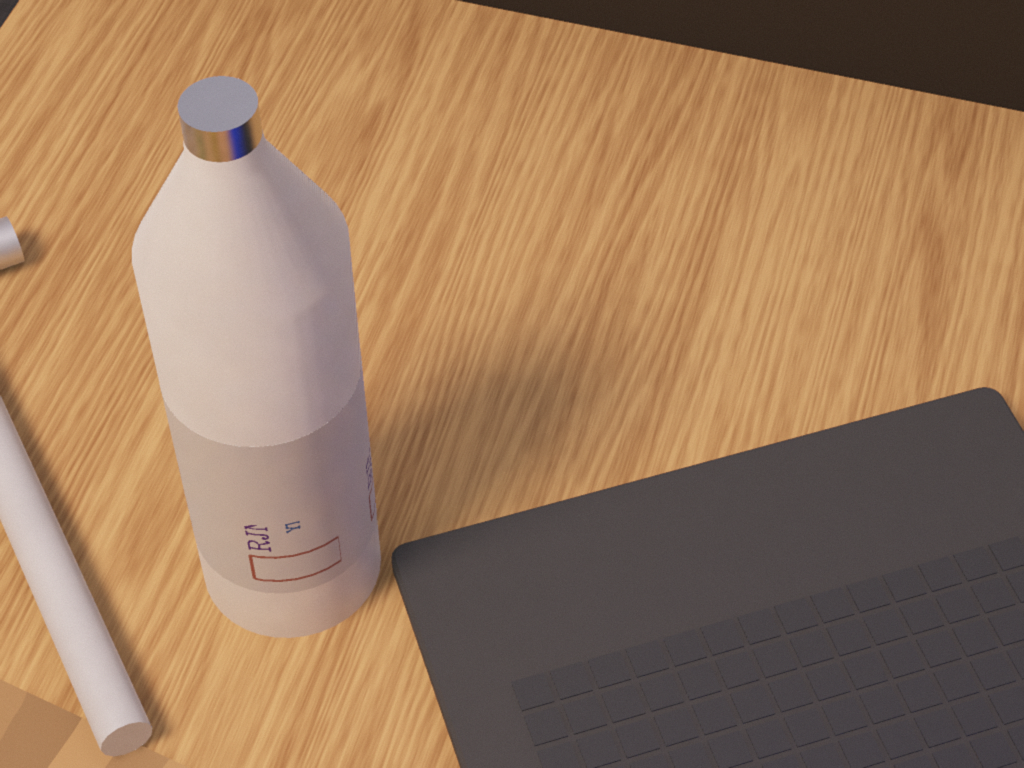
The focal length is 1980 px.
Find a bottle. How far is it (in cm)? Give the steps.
Location: (260, 371)
Opposite edges: (159, 378), (358, 333)
Size in the image = √((358 − 159)² + (378 − 333)²) = 204 px
Actual size ≈ 8.5 cm
Depth = focal length × actual size ÷ size in the image = 1980 × 8.5 ÷ 204 = 82.5 cm
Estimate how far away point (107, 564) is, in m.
0.982
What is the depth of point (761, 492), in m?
0.993
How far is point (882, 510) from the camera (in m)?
0.986
